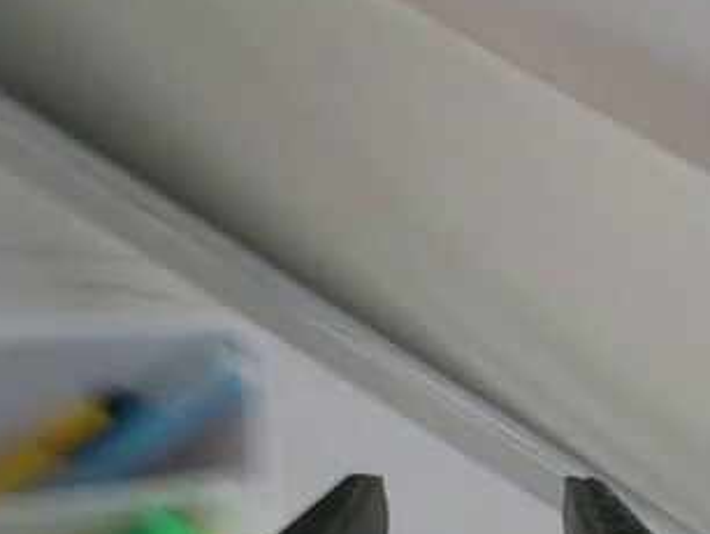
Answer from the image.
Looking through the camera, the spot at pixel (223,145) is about 50.0 centimetres away.
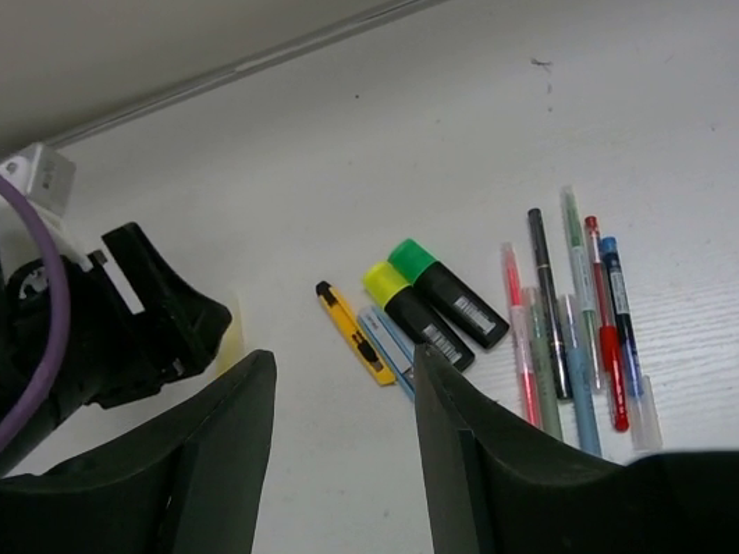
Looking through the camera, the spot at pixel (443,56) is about 51.4 centimetres away.
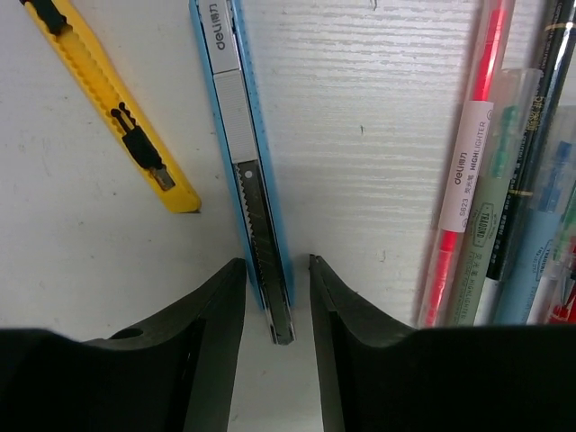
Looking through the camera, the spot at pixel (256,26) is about 13.0 centimetres away.
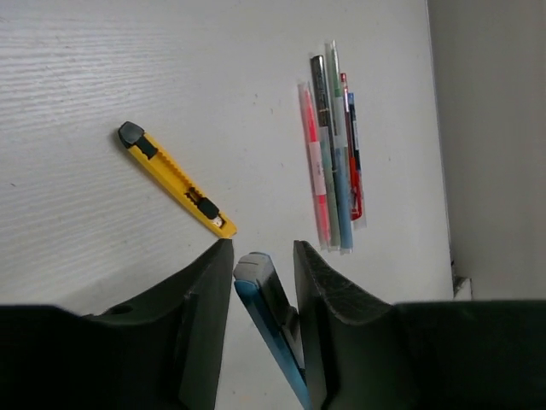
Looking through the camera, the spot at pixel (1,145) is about 15.0 centimetres away.
